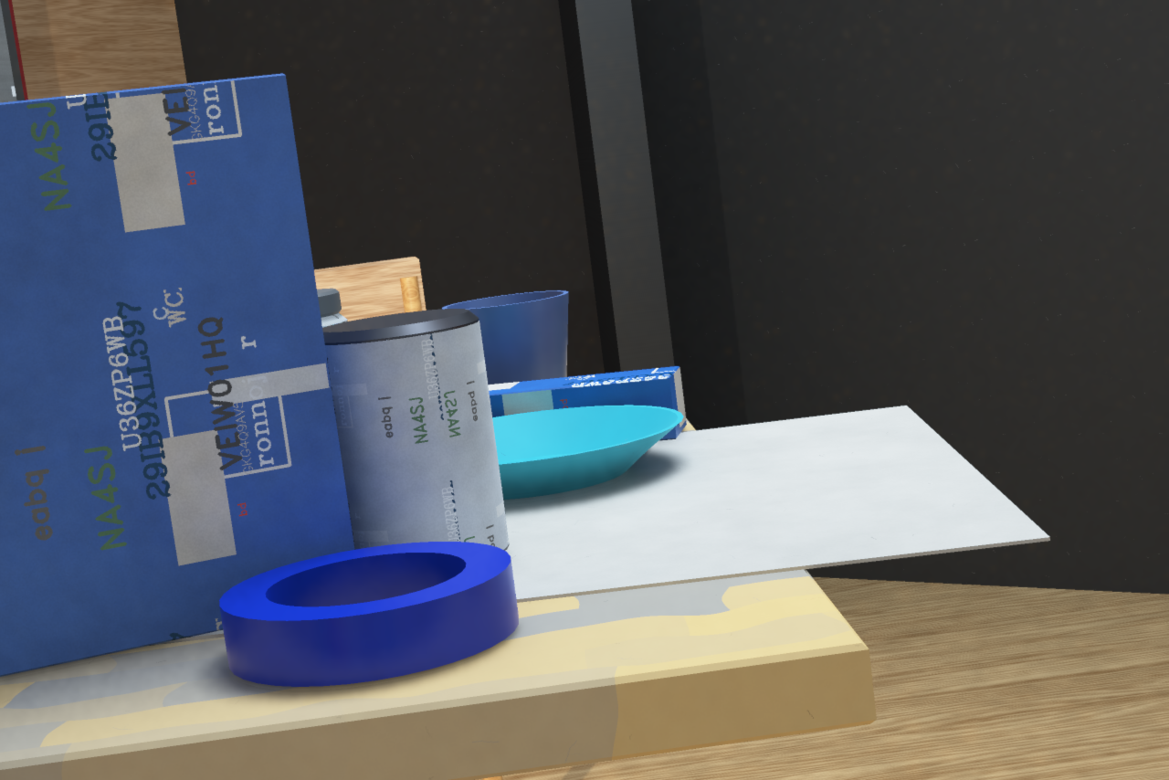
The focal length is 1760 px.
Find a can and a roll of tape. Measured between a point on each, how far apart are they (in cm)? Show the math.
Can: at (416, 429), depth ~ 73.8 cm
Roll of tape: at (373, 627), depth ~ 61.1 cm
Gap in the image plane ~ 6.6 cm
Depth gap = 73.8 - 61.1 = 12.7 cm
Distance = sqrt(gap in the image plane**2 + depth gap**2) = sqrt(6.6**2 + 12.7**2) = 14.3 cm
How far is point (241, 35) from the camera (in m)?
4.56
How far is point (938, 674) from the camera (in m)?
3.08
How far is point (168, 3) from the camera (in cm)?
466.3
